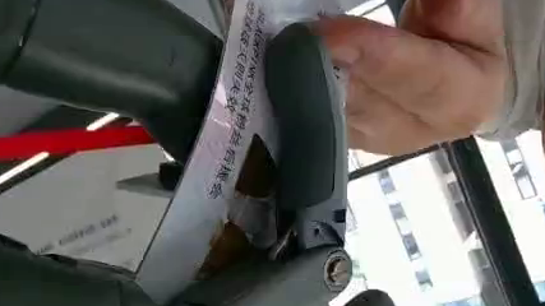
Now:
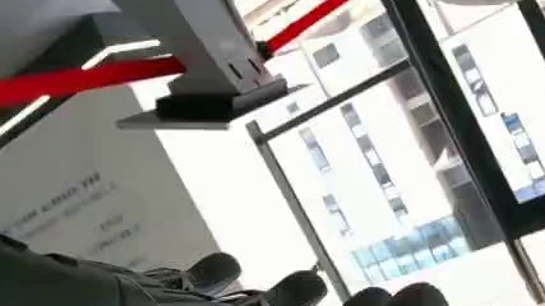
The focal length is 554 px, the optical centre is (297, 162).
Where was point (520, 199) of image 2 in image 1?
[543, 297]
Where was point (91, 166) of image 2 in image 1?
[110, 208]
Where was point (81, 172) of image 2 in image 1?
[100, 213]
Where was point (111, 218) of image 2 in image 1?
[125, 259]
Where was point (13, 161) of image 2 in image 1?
[41, 189]
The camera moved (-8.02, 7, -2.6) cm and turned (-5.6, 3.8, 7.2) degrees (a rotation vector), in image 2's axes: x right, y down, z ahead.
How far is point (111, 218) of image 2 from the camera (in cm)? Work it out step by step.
Same point in image 1: (125, 259)
Lens distortion: small
Without the rotation = (125, 259) rotated by (5.6, -3.8, -7.2) degrees = (97, 229)
Shift in x = 97 - 111 = -14 px
Pixels from centre = 97 - 297 = -200 px
Depth = (focal length * move right - pixels from centre * move ahead) / shift = (554 * (-8.02) - (-200) * (-2.6)) / (-14) = (-4443.08 - 520) / (-14) = -4963.08 / (-14) = 354.5 cm
